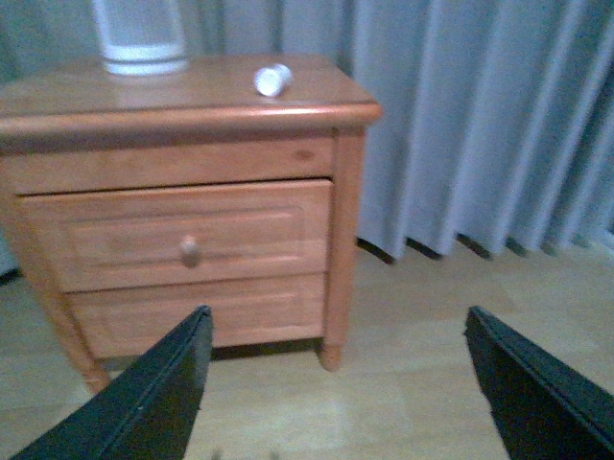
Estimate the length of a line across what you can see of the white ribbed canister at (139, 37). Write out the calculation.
Real span ≈ 12.4 cm
Opposite edges: (99, 37), (184, 37)
Apparent span = 184 - 99 = 85 px
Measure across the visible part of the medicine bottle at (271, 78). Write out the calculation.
Real span ≈ 3.3 cm
Opposite edges: (261, 68), (282, 89)
Apparent span = √((282 - 261)² + (89 - 68)²) = 30 px
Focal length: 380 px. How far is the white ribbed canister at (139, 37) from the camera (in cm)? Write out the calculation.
Distance from the camera = focal length · real span / apparent span = 380 · 12.4 / 85 = 55.4 cm
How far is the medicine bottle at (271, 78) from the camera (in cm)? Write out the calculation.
Distance from the camera = focal length · real span / apparent span = 380 · 3.3 / 30 = 41.8 cm
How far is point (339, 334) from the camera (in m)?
0.67
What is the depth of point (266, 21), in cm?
73.3
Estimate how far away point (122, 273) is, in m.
0.52
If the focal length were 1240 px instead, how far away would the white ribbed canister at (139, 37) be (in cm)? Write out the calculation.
Distance from the camera = focal length · real span / apparent span = 1240 · 12.4 / 85 = 180.9 cm
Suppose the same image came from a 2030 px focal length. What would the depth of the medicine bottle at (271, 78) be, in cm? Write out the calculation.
Distance from the camera = focal length · real span / apparent span = 2030 · 3.3 / 30 = 223.3 cm
